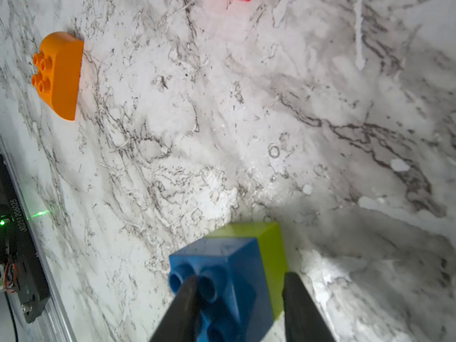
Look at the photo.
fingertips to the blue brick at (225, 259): 1.8 cm
